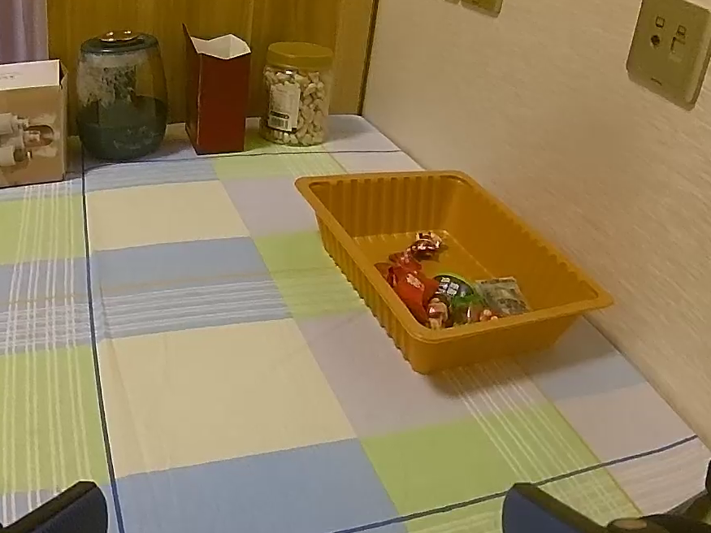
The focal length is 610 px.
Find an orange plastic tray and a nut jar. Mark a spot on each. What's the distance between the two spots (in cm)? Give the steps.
Orange plastic tray: pixel (369, 216), depth ≈ 64.9 cm
Nut jar: pixel (296, 73), depth ≈ 78.4 cm
Gap in the image plane ≈ 24.7 cm
Depth gap = 78.4 - 64.9 = 13.5 cm
Straight-line distance = √(gap in the image plane² + depth gap²) = √(24.7² + 13.5²) = 28.1 cm
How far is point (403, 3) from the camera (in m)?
0.799
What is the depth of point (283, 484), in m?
0.398
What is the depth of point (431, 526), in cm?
37.8
